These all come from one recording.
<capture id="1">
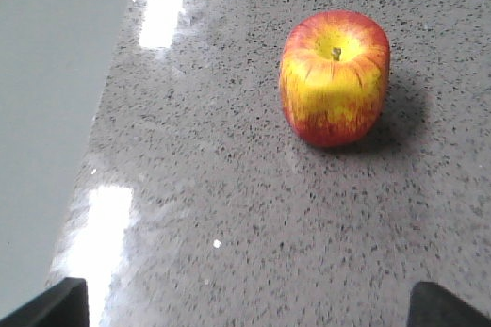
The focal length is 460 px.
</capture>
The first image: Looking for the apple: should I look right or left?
right

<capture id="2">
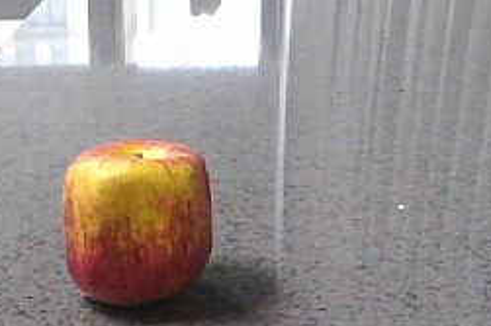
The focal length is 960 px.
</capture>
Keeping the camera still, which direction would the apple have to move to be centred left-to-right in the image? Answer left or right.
right

